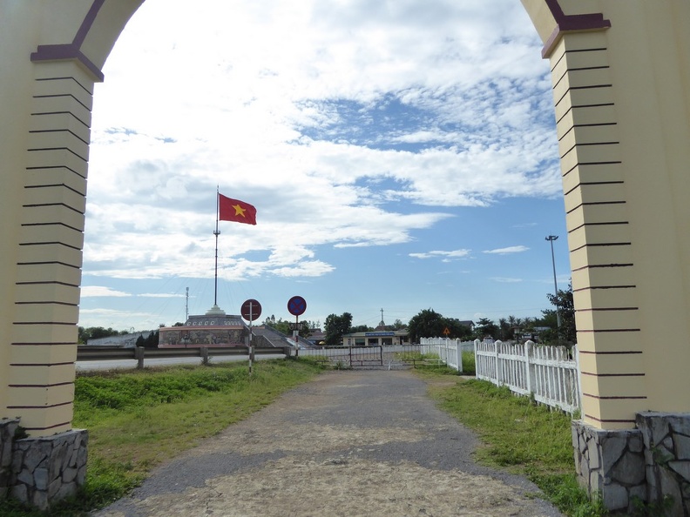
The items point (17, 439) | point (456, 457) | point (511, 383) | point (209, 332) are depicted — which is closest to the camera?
point (17, 439)

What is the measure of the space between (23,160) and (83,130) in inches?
26.0

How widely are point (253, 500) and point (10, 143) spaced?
4.22 metres

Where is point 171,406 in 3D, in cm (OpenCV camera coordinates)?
(-335, 284, 964)

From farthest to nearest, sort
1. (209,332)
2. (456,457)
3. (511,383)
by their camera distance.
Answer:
(209,332) → (511,383) → (456,457)

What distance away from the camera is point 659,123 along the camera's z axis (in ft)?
14.9

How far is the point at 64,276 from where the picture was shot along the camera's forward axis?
492 centimetres

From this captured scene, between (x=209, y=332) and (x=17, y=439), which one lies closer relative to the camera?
(x=17, y=439)

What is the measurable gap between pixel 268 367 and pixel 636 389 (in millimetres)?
13948

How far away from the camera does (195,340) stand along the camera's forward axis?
82.6 ft

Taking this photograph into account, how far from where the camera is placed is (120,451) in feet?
21.0

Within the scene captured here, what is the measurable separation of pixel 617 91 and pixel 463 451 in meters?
4.25

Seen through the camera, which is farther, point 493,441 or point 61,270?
point 493,441

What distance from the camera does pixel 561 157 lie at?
4.93 meters

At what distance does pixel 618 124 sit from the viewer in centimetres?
457

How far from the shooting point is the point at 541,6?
4.97 meters

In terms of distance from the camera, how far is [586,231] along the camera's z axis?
14.6ft

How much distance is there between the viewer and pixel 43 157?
503 cm

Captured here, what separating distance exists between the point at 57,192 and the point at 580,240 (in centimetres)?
500

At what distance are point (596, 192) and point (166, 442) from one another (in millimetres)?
6106

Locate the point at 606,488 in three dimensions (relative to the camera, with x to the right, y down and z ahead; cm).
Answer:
(212, 187, 406)

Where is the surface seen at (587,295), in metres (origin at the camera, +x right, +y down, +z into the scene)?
(2.14, 0.33, 4.42)
